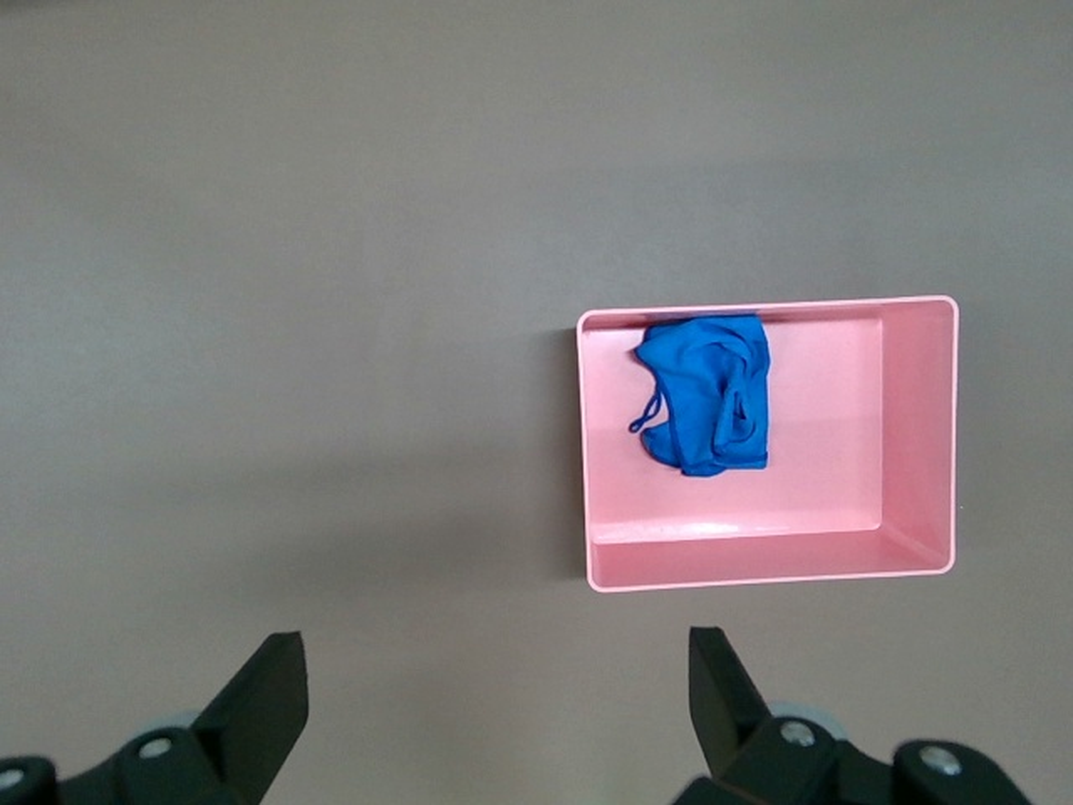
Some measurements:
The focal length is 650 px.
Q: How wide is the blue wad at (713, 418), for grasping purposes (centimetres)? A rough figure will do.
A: 11
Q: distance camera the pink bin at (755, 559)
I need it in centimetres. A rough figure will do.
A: 62
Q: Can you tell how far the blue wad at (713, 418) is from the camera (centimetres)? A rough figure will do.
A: 62
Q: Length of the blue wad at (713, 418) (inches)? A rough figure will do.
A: 6
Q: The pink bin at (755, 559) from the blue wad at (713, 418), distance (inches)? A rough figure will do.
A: 6
